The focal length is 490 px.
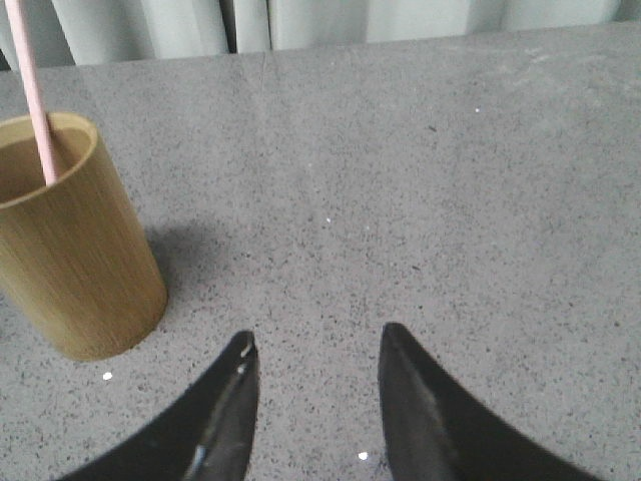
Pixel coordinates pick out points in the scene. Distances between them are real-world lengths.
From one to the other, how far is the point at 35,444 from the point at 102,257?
0.370 feet

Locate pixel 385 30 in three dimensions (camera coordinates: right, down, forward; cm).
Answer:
(8.6, -25.0, 62.6)

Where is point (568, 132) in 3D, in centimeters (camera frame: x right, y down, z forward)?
(22.6, -8.6, 44.7)

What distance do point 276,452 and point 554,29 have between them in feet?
1.88

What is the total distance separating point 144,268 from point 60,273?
5.4 centimetres

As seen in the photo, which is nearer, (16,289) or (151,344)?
(16,289)

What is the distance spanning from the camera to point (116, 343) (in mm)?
304

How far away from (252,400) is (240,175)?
13.78 inches

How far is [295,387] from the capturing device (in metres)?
0.29

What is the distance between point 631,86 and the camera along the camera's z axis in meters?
0.49

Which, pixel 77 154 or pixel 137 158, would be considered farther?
pixel 137 158

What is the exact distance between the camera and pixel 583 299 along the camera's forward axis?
12.56 inches

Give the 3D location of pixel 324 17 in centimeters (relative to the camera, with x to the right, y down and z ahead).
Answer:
(0.8, -25.2, 59.2)

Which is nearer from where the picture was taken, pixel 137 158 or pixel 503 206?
pixel 503 206

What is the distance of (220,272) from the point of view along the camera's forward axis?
1.167ft

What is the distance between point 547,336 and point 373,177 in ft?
0.61

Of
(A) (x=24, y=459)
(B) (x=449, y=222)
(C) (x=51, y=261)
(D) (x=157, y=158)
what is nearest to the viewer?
(C) (x=51, y=261)

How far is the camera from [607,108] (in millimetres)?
470

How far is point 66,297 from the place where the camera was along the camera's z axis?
264 mm

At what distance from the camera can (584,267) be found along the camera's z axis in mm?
338

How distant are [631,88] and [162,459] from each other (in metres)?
0.56

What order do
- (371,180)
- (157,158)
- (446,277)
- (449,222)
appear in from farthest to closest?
(157,158) → (371,180) → (449,222) → (446,277)

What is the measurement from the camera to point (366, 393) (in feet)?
0.93
